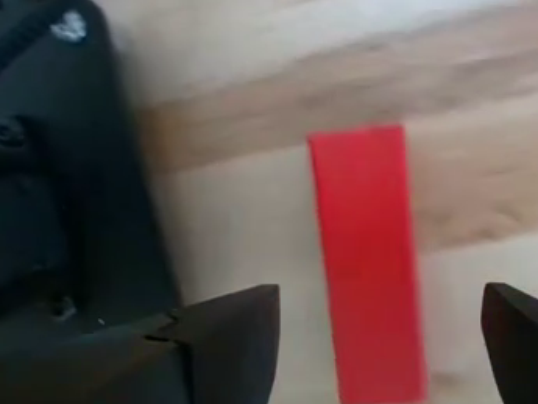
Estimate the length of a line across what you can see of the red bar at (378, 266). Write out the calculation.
True span ≈ 3.0 cm
Edge pixels: (325, 272), (416, 263)
Apparent span = √((416 − 325)² + (272 − 263)²) = 91 px
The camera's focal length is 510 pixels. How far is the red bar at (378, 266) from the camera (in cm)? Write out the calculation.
Distance = focal length × true span / apparent span = 510 × 3.0 / 91 = 16.8 cm
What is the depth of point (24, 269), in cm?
13.3
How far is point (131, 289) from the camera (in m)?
0.160
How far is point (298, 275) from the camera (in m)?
0.180
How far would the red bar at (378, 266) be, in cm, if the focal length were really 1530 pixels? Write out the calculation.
Distance = focal length × true span / apparent span = 1530 × 3.0 / 91 = 50.4 cm
